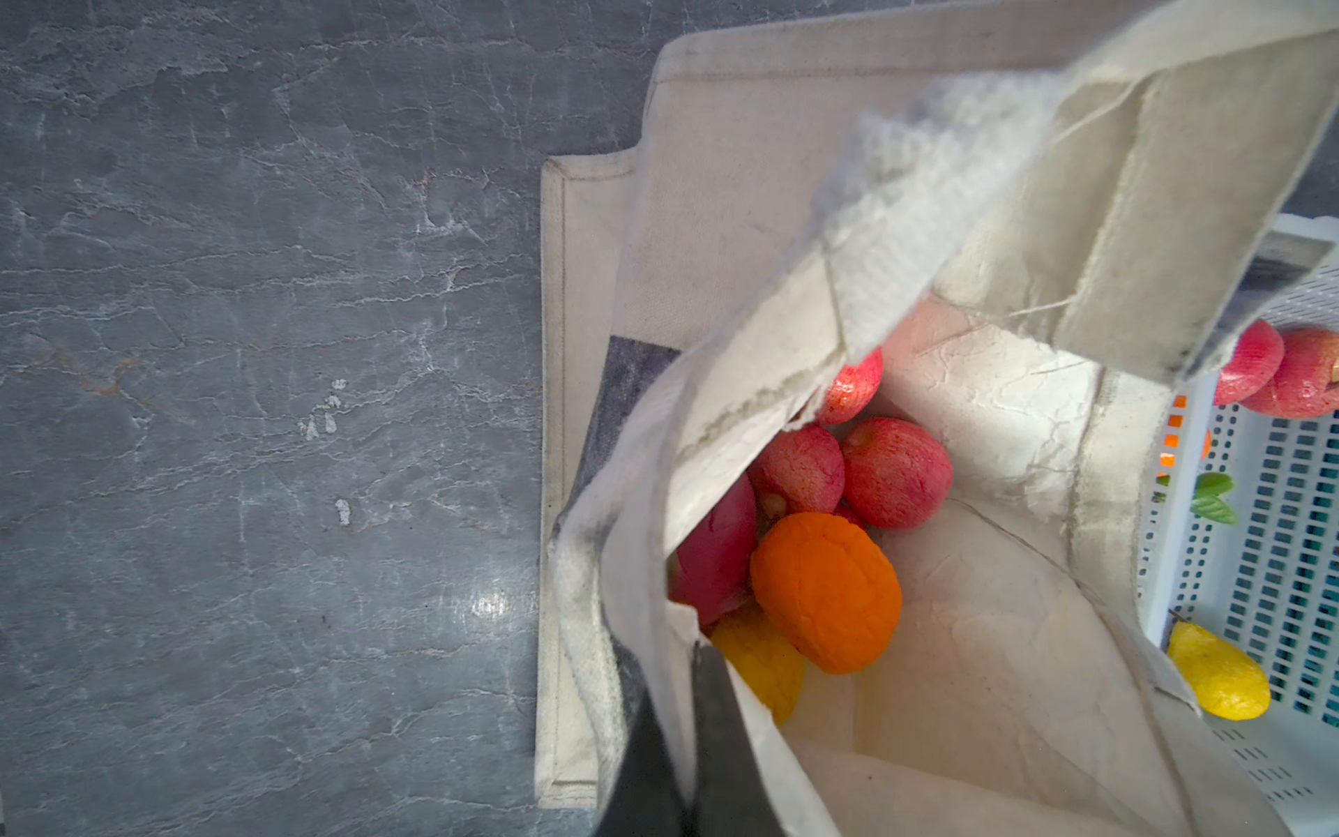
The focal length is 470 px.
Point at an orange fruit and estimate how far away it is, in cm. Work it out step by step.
Position in the image: (820, 573)
Opposite edges: (780, 630), (878, 546)
Apparent span = √((878 − 780)² + (630 − 546)²) = 129 px
True span ≈ 5.8 cm
Distance from the camera = focal length × true span / apparent span = 470 × 5.8 / 129 = 21.1 cm
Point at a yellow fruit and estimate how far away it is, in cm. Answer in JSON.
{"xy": [764, 658], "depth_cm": 23.7}
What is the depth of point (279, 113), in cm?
24.5
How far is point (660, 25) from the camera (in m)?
0.28
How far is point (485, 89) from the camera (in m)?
0.26
